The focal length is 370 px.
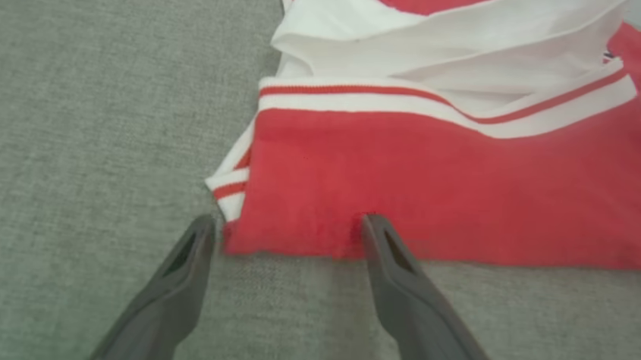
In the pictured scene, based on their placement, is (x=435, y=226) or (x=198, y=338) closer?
(x=198, y=338)

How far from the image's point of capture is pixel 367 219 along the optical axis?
10.7cm

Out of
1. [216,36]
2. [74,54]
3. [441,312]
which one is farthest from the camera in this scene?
[216,36]

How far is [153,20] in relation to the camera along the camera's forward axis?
147 millimetres

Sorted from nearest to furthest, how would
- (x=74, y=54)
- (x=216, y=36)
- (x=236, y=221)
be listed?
(x=236, y=221) → (x=74, y=54) → (x=216, y=36)

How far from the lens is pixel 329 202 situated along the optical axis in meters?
0.116

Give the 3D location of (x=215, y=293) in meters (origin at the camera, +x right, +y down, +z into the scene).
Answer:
(-0.029, 0.031, 0.096)

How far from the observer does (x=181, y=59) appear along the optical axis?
0.139m

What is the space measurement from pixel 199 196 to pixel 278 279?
0.035 meters

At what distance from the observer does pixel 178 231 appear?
0.102 m

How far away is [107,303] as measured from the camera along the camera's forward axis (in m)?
0.087

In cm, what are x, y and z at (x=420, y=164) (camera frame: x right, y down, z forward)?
(3.4, -0.5, 12.8)

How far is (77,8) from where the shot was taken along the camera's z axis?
0.139m

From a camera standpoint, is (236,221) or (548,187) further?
(548,187)

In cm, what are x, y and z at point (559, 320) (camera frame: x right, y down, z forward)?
(8.1, 4.8, 12.6)

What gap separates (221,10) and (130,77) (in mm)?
58

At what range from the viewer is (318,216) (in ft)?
0.369

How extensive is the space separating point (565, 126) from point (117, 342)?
175 mm

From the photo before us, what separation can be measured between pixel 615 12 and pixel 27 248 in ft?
0.679

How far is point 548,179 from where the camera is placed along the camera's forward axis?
0.142 meters

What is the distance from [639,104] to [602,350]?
0.110m

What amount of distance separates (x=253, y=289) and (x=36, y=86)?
9.8cm
